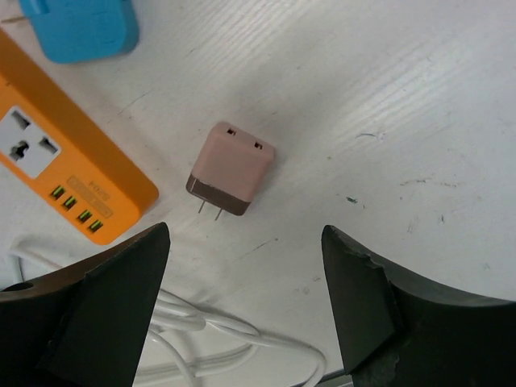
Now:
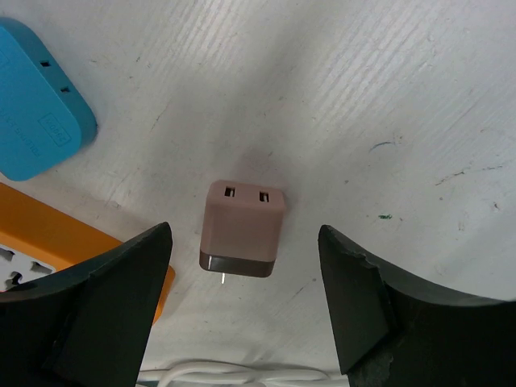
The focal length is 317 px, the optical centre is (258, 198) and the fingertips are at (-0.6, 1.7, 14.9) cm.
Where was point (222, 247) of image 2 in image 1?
[210, 175]
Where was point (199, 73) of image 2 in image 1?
[239, 24]
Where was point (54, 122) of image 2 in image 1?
[106, 20]
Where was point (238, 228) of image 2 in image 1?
[229, 163]
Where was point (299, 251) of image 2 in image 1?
[271, 209]
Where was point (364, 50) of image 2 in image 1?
[375, 50]
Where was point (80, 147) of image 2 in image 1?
[117, 52]
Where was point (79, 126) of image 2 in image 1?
[125, 32]
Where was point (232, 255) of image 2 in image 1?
[216, 186]
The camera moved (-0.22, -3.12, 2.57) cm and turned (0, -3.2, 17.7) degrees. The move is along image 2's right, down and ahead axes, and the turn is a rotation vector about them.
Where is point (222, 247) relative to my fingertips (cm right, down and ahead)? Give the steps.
Same point in image 1: (210, 175)
Lens distortion: small
Without the rotation = (210, 175) rotated by (0, 3.2, -17.7) degrees = (223, 188)
Shift in y = 188 − 247 = -59 px
Pixels from centre = 188 − 198 = -10 px
Depth = (focal length × move down − pixels from centre × move ahead) / shift = (317 × (-3.12) − (-10) × 2.57) / (-59) = (-989.04 − (-25.7)) / (-59) = -963.34 / (-59) = 16.3 cm
Right of the camera = (x − centre x) × depth / focal length = (222 − 258) × 16.3 / 317 = -1.9 cm
Down from the camera = (y − centre y) × depth / focal length = (247 − 198) × 16.3 / 317 = 2.5 cm
From the fingertips = (right, down, depth) − fingertips = (-1.9, 2.5, 16.3) − (-0.6, 1.7, 14.9) = (-1.3, 0.8, 1.4) cm
If I closed now, would that point be between the fingertips? maybe
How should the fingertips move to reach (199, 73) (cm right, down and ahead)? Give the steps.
Same point in image 1: (239, 24)
Lens distortion: small
Without the rotation = (239, 24) rotated by (0, 3.2, -17.7) degrees = (205, 36)
Shift in y = 36 − 73 = -37 px
Pixels from centre = 36 − 198 = -162 px
Depth = (focal length × move down − pixels from centre × move ahead) / shift = (317 × (-3.12) − (-162) × 2.57) / (-37) = (-989.04 − (-416.34)) / (-37) = -572.7 / (-37) = 15.5 cm
Right of the camera = (x − centre x) × depth / focal length = (199 − 258) × 15.5 / 317 = -2.9 cm
Down from the camera = (y − centre y) × depth / focal length = (73 − 198) × 15.5 / 317 = -6.1 cm
From the fingertips = (right, down, depth) − fingertips = (-2.9, -6.1, 15.5) − (-0.6, 1.7, 14.9) = (-2.3, -7.8, 0.6) cm
If I closed now, would that point be between the fingertips? no
